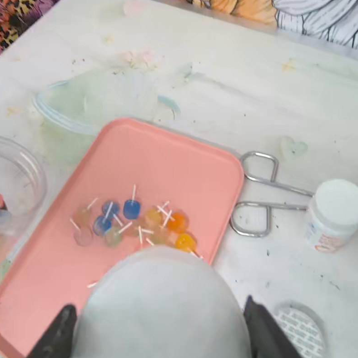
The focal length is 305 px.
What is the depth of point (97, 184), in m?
0.424
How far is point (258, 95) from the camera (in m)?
0.452
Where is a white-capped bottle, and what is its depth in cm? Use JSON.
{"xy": [336, 208], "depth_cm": 26.8}
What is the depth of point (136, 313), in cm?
8.7
